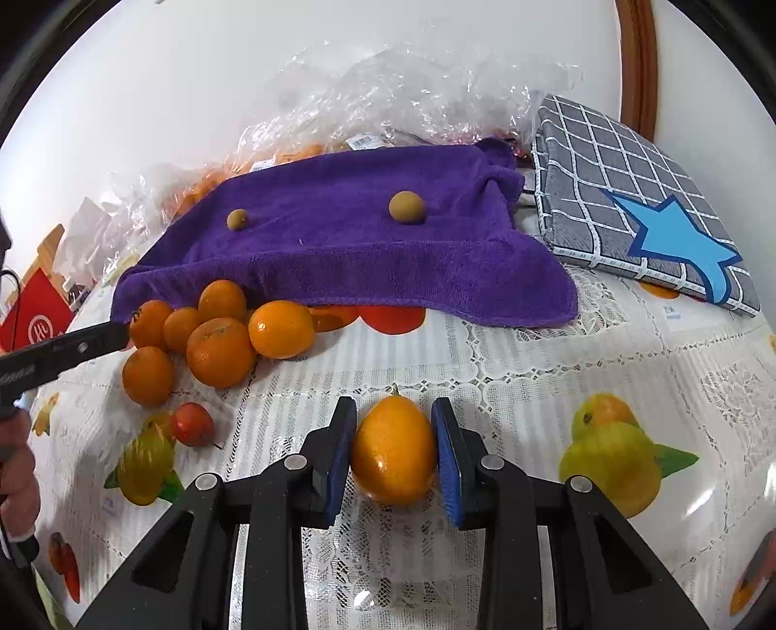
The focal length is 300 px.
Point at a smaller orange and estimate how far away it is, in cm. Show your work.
Location: (281, 326)
Edge pixels: (276, 300), (287, 358)
Size in the image = sqrt((287 - 276)**2 + (358 - 300)**2) = 59 px
Actual size ~ 3.1 cm
Depth = focal length * actual size / size in the image = 300 * 3.1 / 59 = 15.8 cm
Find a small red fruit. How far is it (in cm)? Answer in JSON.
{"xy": [192, 423], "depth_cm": 11.8}
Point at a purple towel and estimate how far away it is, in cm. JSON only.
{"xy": [478, 276], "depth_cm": 14.1}
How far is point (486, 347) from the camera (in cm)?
14.6
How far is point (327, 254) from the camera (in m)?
0.16
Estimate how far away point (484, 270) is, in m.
0.14
